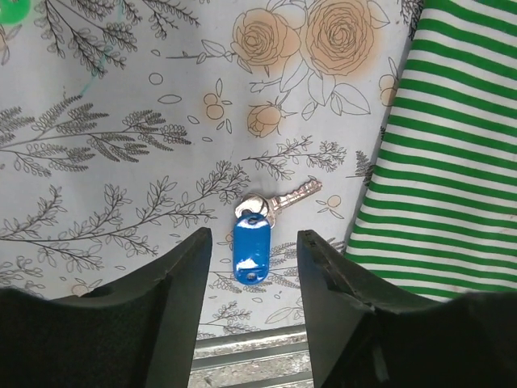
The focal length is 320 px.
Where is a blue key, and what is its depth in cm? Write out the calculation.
Location: (252, 229)
Endpoints: (233, 249), (269, 249)
Size in pixels = 269 − 233 = 36 px
Physical size ≈ 2.1 cm
Distance from the camera = focal length × physical size / size in pixels = 320 × 2.1 / 36 = 18.7 cm
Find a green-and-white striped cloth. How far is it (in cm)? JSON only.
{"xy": [435, 229], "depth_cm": 20.4}
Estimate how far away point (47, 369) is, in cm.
4.1
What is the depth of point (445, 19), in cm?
15.6
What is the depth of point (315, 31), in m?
0.157
